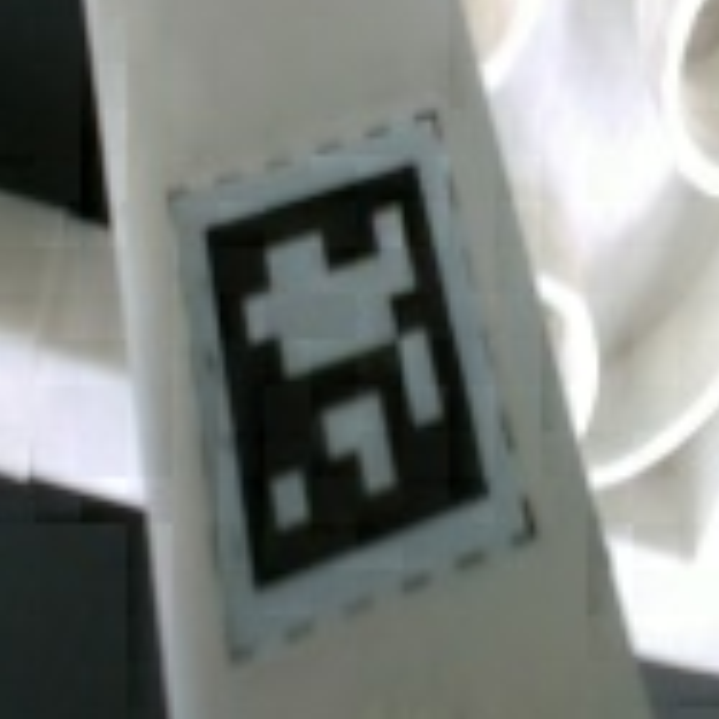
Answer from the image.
<question>Can you tell how much farther the camera is from the spot at pixel (37, 595) than from the spot at pixel (641, 583)? Measure in inches.</question>
<answer>1.4 inches.</answer>
<question>Where along the depth axis is the spot at pixel (687, 301), counting from the camera? Measure in inches.</question>
<answer>7.6 inches.</answer>
<question>Estimate the camera's range to the spot at pixel (687, 135). Measure in inches.</question>
<answer>6.7 inches.</answer>
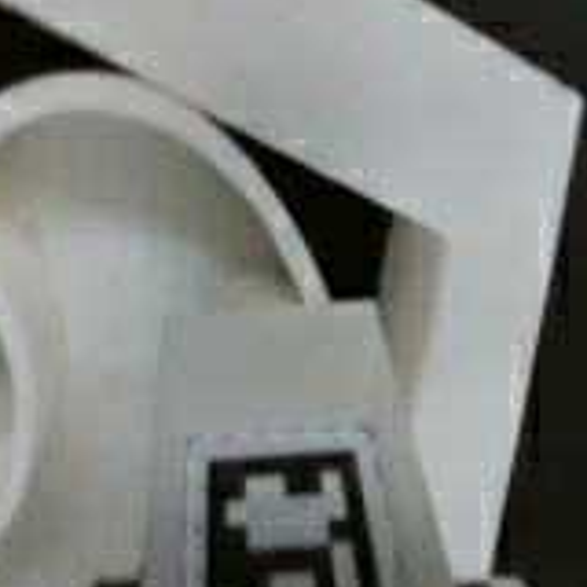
<question>Where along the depth axis is the spot at pixel (71, 563), counting from the camera? Measure in inches.</question>
<answer>4.9 inches.</answer>
<question>Estimate the camera's range to the spot at pixel (321, 1). Measure in inches.</question>
<answer>3.9 inches.</answer>
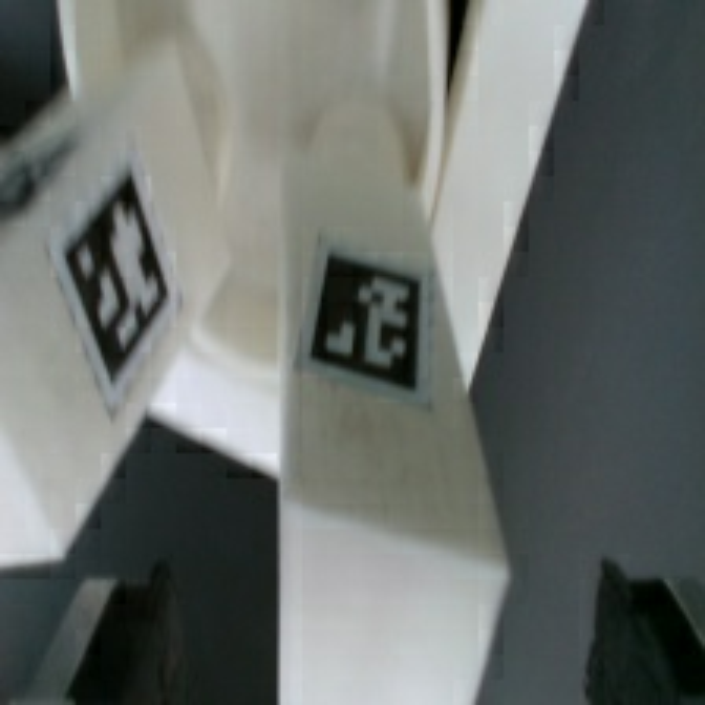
<question>Where along the depth axis is the spot at pixel (372, 407), counting from the camera? Measure in inches.</question>
<answer>3.2 inches.</answer>
<question>Estimate the camera's range to the spot at pixel (379, 668). Measure in inches.</question>
<answer>3.2 inches.</answer>
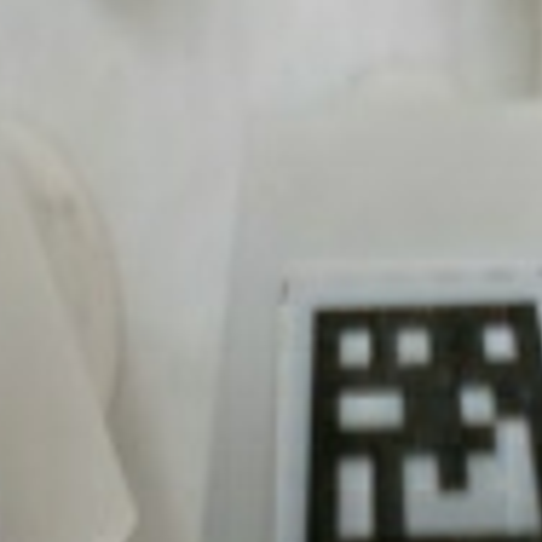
<question>Where along the depth axis is the spot at pixel (469, 72), counting from the camera? Measure in inches.</question>
<answer>4.9 inches.</answer>
<question>Estimate the camera's range to the spot at pixel (25, 37). Measure in inches.</question>
<answer>5.7 inches.</answer>
